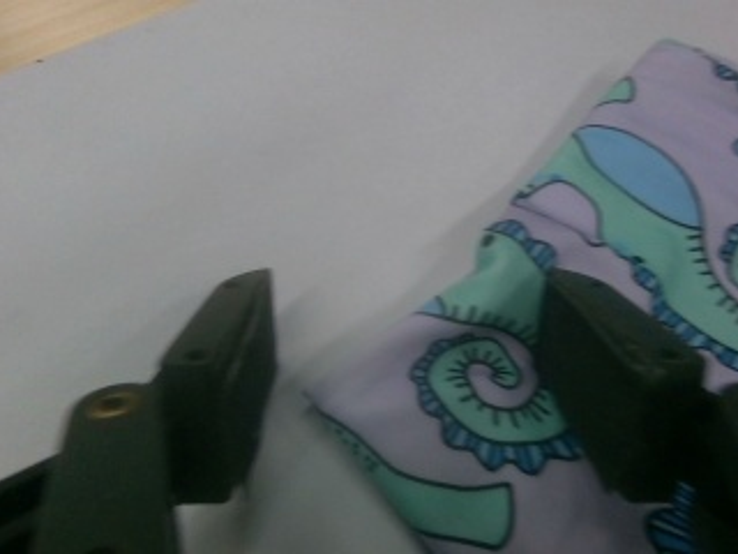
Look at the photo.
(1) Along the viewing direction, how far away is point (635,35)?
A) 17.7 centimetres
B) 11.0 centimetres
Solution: A)
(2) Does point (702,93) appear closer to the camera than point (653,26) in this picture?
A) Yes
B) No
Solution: A)
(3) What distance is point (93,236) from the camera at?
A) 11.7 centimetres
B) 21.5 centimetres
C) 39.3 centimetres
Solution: A)
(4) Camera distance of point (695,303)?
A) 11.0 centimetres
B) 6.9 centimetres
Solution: A)
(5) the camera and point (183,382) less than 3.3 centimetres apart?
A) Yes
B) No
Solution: B)
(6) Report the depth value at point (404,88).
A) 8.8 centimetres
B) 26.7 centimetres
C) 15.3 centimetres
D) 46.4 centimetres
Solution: C)
